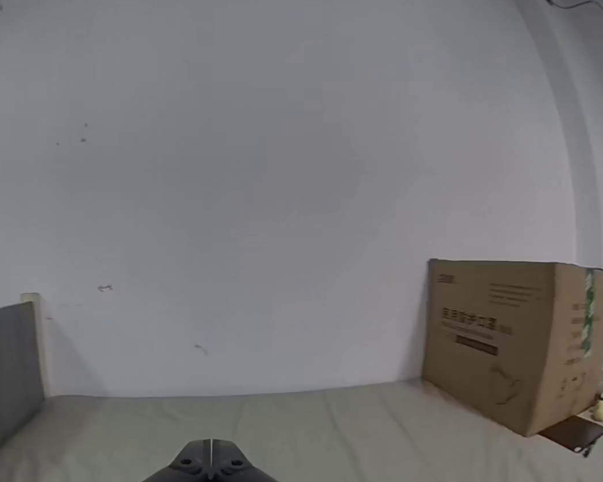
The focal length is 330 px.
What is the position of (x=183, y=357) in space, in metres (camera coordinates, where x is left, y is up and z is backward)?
(0.395, -0.399, -1.010)

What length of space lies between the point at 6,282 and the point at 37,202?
0.32 m

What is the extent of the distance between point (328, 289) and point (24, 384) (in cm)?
108.6

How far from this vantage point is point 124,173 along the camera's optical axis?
998 millimetres

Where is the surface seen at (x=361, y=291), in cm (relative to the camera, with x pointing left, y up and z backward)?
(-23.2, -18.3, -122.9)

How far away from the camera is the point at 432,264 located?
4.355 ft

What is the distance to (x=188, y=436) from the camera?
27.72 inches

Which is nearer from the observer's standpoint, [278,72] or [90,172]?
[90,172]

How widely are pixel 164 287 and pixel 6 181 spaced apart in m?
0.74

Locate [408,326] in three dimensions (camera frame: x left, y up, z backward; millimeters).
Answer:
(-454, -329, -1291)

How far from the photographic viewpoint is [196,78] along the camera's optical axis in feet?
3.60

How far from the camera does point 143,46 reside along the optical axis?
104.9cm

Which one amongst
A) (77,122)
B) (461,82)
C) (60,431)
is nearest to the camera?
(60,431)

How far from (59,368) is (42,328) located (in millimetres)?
164

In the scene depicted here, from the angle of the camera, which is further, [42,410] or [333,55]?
[333,55]

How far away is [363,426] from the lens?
0.83 meters

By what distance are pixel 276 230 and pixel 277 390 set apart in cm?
58.0

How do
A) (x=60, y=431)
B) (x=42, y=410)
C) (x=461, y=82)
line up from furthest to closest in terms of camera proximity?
(x=461, y=82) > (x=42, y=410) > (x=60, y=431)

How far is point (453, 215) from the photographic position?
1.39 m

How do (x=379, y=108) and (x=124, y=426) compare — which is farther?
(x=379, y=108)

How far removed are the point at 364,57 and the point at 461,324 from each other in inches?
44.81

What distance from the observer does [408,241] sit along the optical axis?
1.31 m

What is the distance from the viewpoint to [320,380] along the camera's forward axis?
115.3 cm
